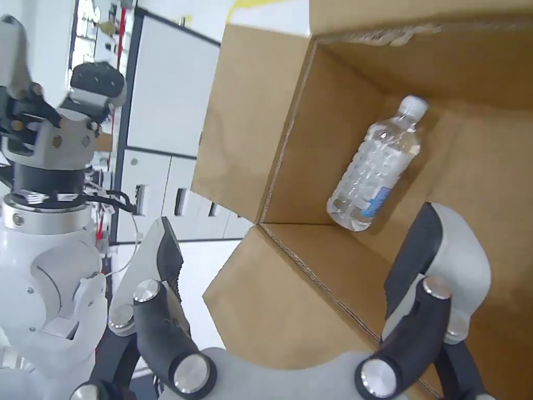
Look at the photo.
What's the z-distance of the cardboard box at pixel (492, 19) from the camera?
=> 5.5 in
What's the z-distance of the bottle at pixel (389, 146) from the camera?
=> 12.1 in
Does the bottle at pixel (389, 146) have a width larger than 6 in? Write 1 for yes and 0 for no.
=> 0
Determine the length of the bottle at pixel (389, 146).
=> 7.5 in
